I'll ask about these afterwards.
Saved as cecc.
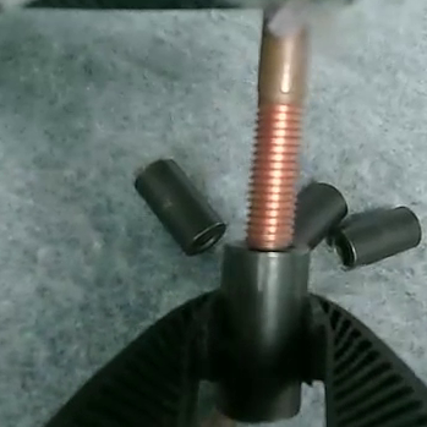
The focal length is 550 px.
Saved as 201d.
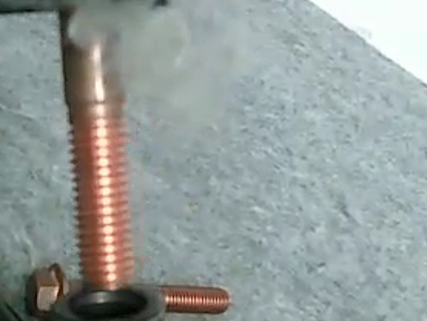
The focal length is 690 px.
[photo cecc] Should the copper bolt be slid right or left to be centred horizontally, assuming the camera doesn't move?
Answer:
Left.
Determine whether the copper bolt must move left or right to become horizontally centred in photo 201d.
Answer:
Right.
